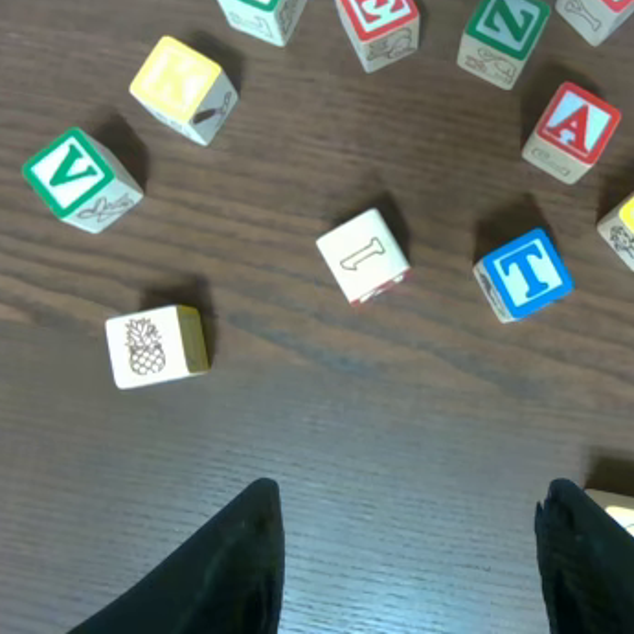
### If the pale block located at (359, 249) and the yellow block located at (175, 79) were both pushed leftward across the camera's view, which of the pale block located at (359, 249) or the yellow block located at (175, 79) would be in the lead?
the yellow block

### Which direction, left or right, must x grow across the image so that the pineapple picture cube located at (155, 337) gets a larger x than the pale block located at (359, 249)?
left

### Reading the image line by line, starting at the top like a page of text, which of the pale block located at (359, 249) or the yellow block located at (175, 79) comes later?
the pale block

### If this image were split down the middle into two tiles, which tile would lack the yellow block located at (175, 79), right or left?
right

